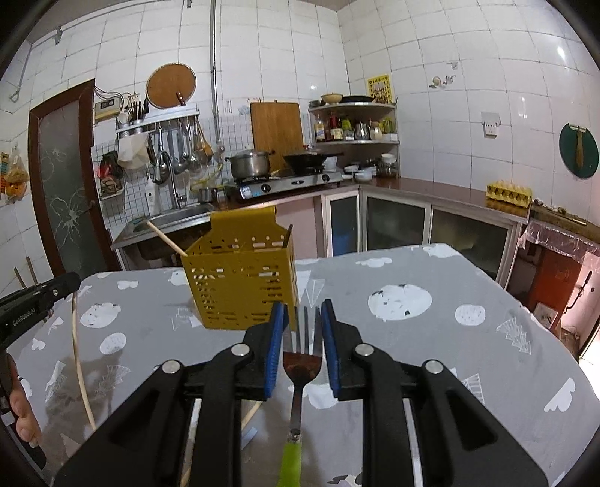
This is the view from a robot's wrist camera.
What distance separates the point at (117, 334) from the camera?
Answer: Roughly 29.6 centimeters from the viewpoint.
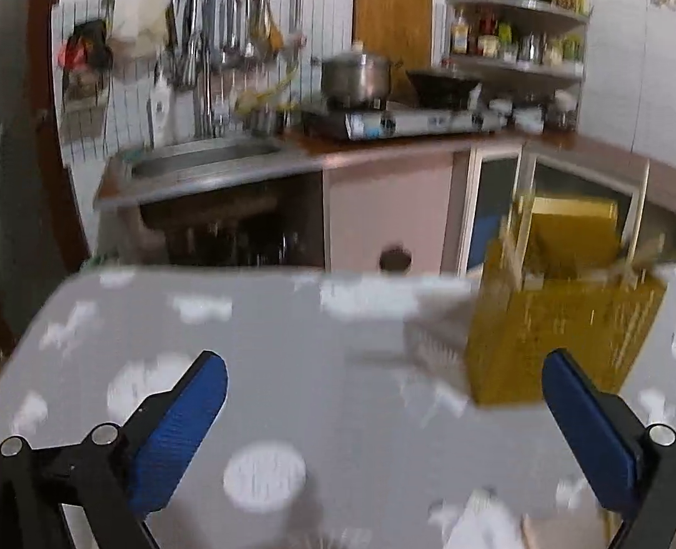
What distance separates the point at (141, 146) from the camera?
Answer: Roughly 123.2 centimeters from the viewpoint.
